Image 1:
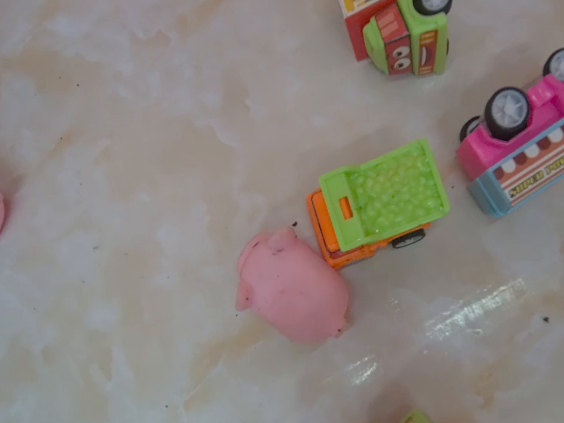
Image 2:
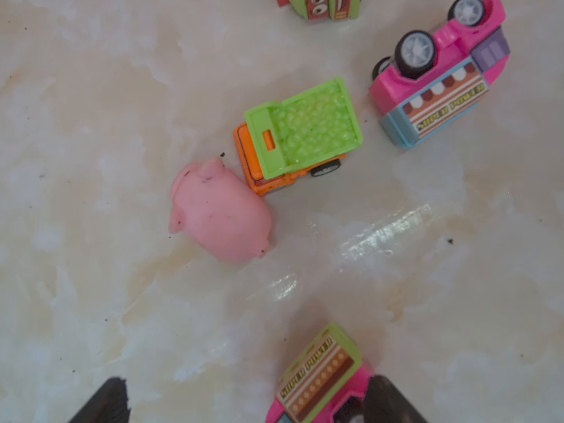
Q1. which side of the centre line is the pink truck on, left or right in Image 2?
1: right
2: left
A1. 1: right

